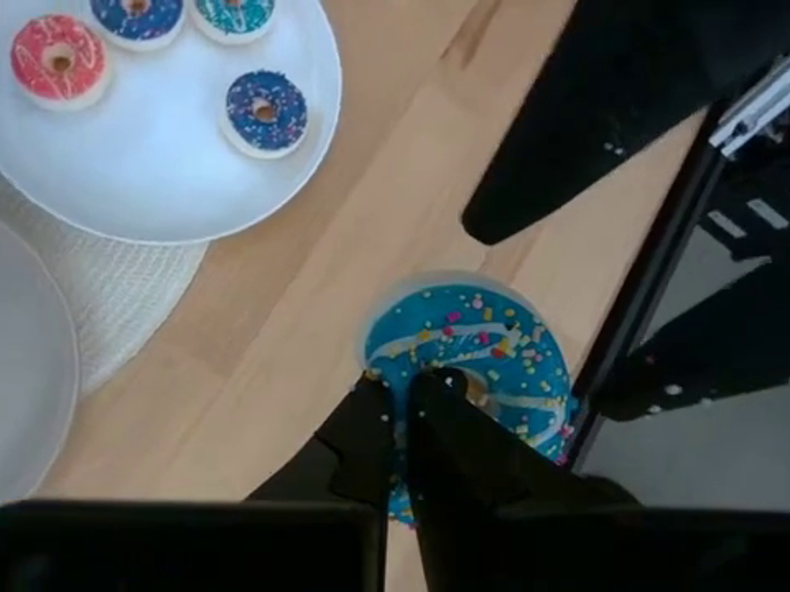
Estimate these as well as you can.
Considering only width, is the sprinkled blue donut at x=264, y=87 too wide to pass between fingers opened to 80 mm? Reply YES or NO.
NO.
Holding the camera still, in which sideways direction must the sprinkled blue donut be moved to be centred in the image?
Right.
